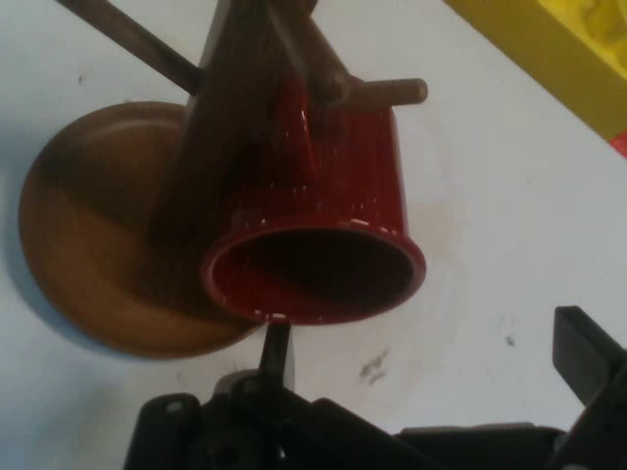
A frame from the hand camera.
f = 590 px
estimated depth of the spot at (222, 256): 258 mm
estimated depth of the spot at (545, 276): 423 mm
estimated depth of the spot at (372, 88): 212 mm
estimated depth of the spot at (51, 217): 296 mm
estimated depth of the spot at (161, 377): 301 mm
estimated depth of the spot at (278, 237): 318 mm
